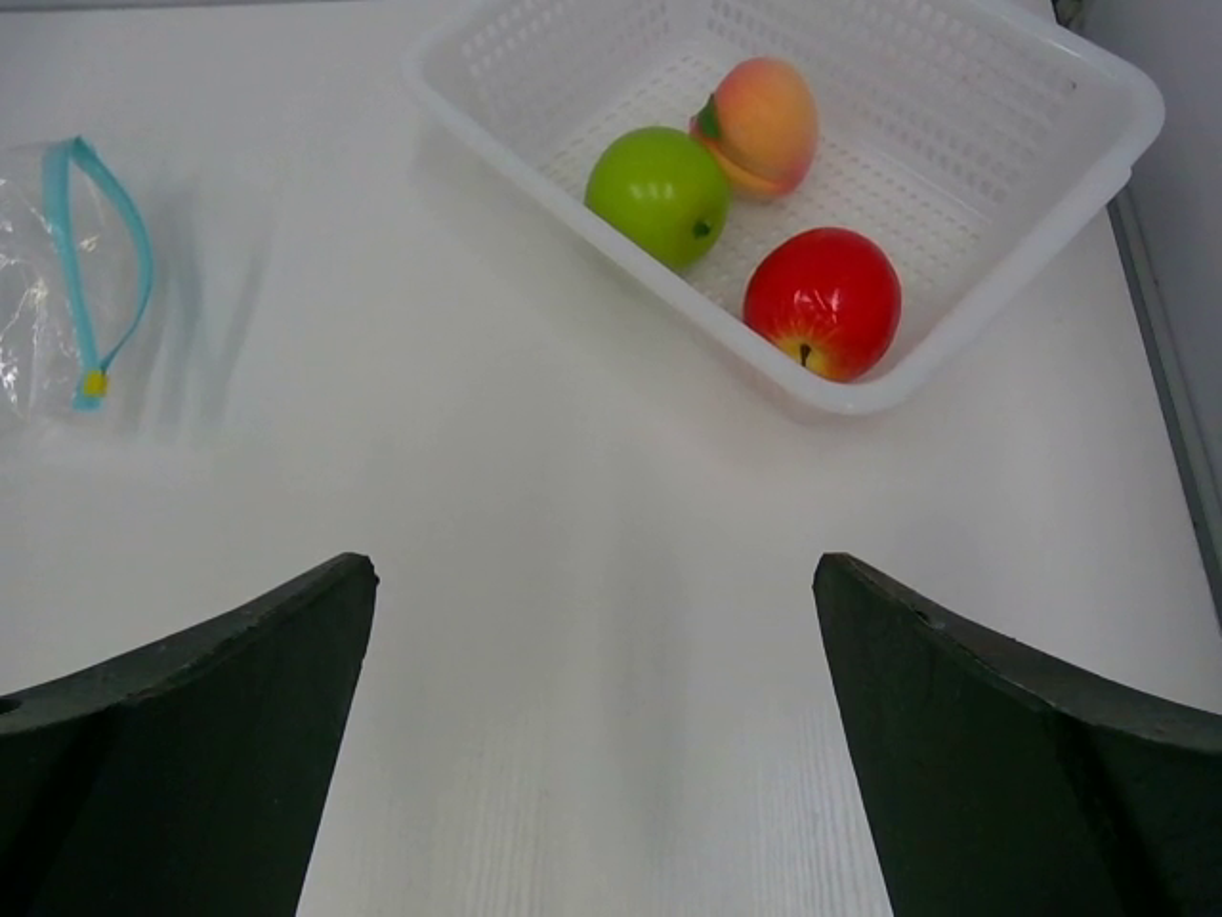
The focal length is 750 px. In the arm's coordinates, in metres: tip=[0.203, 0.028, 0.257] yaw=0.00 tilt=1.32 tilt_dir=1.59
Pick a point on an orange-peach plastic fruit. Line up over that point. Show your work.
Orange-peach plastic fruit: pixel (757, 125)
Spot straight below the gripper: (636, 718)
Gap right in the image ≈ 0.076 m
Gap up in the image ≈ 0.314 m
Image right, in the arm's axes = (cos(yaw), sin(yaw)) = (cos(0.00), sin(0.00)) = (1.000, 0.000)
Image up, in the arm's axes = (-sin(yaw), cos(yaw)) = (0.000, 1.000)
Move = gap right · image right + gap up · image up = 0.076 · (1.000, 0.000) + 0.314 · (0.000, 1.000) = (0.076, 0.314) m
New position = tip + move = (0.203, 0.028) + (0.076, 0.314) = (0.279, 0.342) m
Distance to move = √(0.076² + 0.314²) = 0.323 m
Lined up before moving (within 0.02 m)? 0.323 ≥ 0.02, so no
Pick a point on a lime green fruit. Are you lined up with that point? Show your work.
Lime green fruit: pixel (659, 186)
Spot straight below the gripper: (636, 718)
Gap right in the image ≈ 0.019 m
Gap up in the image ≈ 0.266 m
Image right, in the arm's axes = (cos(yaw), sin(yaw)) = (cos(0.00), sin(0.00)) = (1.000, 0.000)
Image up, in the arm's axes = (-sin(yaw), cos(yaw)) = (0.000, 1.000)
Move = gap right · image right + gap up · image up = 0.019 · (1.000, 0.000) + 0.266 · (0.000, 1.000) = (0.019, 0.266) m
New position = tip + move = (0.203, 0.028) + (0.019, 0.266) = (0.222, 0.294) m
Distance to move = √(0.019² + 0.266²) = 0.267 m
Lined up (within 0.02 m)? 0.267 ≥ 0.02, so no
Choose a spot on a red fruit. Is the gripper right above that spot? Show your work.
Red fruit: pixel (825, 291)
Spot straight below the gripper: (636, 718)
Gap right in the image ≈ 0.099 m
Gap up in the image ≈ 0.190 m
Image right, in the arm's axes = (cos(yaw), sin(yaw)) = (cos(0.00), sin(0.00)) = (1.000, 0.000)
Image up, in the arm's axes = (-sin(yaw), cos(yaw)) = (0.000, 1.000)
Move = gap right · image right + gap up · image up = 0.099 · (1.000, 0.000) + 0.190 · (0.000, 1.000) = (0.099, 0.190) m
New position = tip + move = (0.203, 0.028) + (0.099, 0.190) = (0.302, 0.218) m
Distance to move = √(0.099² + 0.190²) = 0.214 m
Lined up (within 0.02 m)? 0.214 ≥ 0.02, so no
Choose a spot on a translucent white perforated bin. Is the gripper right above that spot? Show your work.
Translucent white perforated bin: pixel (982, 128)
Spot straight below the gripper: (636, 718)
Gap right in the image ≈ 0.214 m
Gap up in the image ≈ 0.326 m
Image right, in the arm's axes = (cos(yaw), sin(yaw)) = (cos(0.00), sin(0.00)) = (1.000, 0.000)
Image up, in the arm's axes = (-sin(yaw), cos(yaw)) = (0.000, 1.000)
Move = gap right · image right + gap up · image up = 0.214 · (1.000, 0.000) + 0.326 · (0.000, 1.000) = (0.214, 0.326) m
New position = tip + move = (0.203, 0.028) + (0.214, 0.326) = (0.417, 0.354) m
Distance to move = √(0.214² + 0.326²) = 0.390 m
Lined up (within 0.02 m)? 0.390 ≥ 0.02, so no
